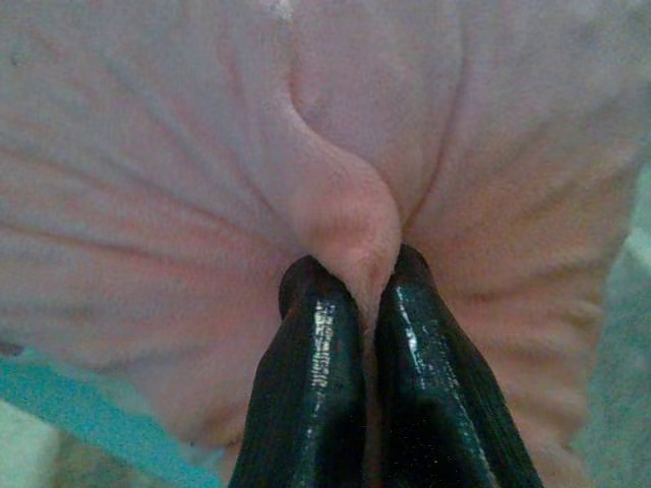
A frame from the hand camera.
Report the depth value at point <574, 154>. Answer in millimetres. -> Approx. 107 mm
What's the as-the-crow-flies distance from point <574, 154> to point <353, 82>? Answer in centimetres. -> Approx. 6.3 cm
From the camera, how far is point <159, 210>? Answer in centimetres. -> Approx. 10.4 cm
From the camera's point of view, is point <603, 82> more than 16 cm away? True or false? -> False
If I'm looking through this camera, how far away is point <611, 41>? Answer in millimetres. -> Approx. 104 mm
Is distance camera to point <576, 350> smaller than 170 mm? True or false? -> True
